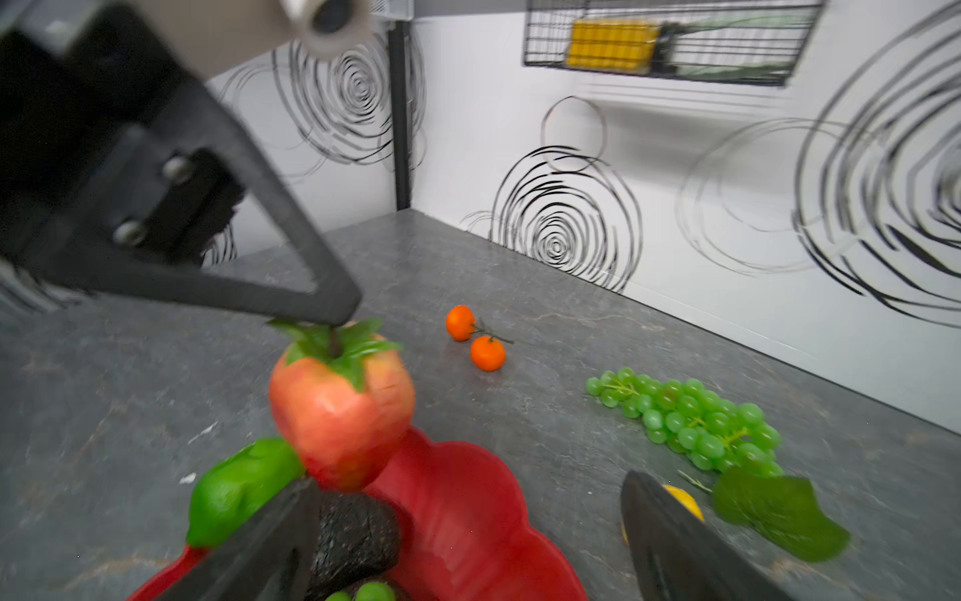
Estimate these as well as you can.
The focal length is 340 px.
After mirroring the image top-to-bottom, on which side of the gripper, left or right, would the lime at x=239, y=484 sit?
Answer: left
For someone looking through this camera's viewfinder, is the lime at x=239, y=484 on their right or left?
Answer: left
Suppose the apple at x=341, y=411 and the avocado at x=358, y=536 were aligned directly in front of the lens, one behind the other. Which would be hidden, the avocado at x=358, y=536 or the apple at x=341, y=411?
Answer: the avocado
